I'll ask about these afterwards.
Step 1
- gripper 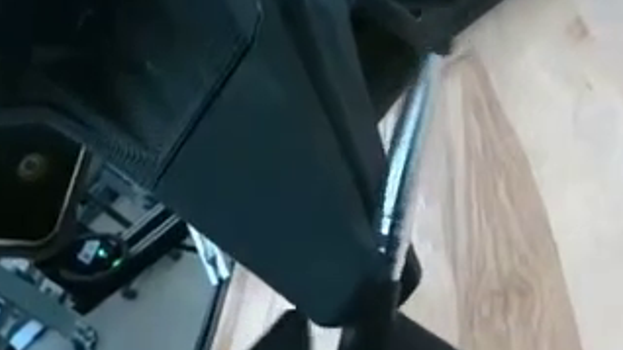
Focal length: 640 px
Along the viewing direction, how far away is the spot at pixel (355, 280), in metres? Approximately 0.086 m
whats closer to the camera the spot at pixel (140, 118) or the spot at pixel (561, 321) The spot at pixel (140, 118)
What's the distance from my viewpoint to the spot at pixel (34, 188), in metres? Approximately 0.157 m
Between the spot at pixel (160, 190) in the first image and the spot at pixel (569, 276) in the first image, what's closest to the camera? The spot at pixel (160, 190) in the first image
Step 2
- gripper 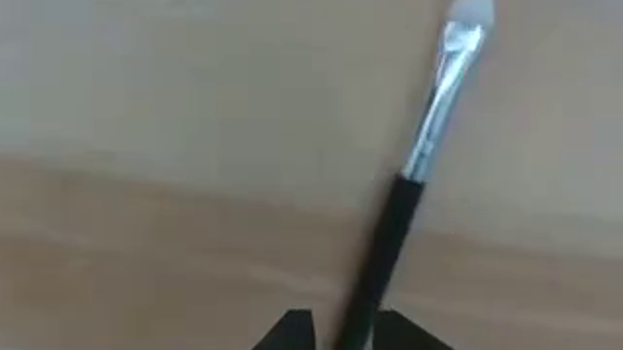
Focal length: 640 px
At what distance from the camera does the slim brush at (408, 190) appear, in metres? Approximately 0.130 m
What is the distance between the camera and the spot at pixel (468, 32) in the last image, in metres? Approximately 0.127 m
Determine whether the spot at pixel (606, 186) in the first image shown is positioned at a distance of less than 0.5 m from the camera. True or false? True
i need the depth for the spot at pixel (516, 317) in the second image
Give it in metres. Approximately 0.140 m
